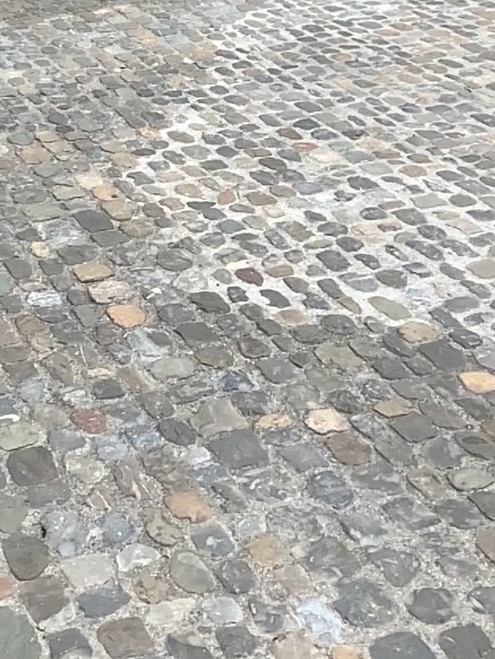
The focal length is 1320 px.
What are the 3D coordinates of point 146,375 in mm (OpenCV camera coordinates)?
(-227, 103, 2993)

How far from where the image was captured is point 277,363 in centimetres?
304

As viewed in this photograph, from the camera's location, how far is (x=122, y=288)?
3376mm

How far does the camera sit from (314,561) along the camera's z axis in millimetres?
2412

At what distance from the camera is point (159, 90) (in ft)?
15.7

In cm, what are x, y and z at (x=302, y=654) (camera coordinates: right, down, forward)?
(9, 53, 220)

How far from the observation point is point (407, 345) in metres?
3.11

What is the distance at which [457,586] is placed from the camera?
235cm

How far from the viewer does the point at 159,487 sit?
2.62m

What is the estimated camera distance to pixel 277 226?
370 cm

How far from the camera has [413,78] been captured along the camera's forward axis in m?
4.83
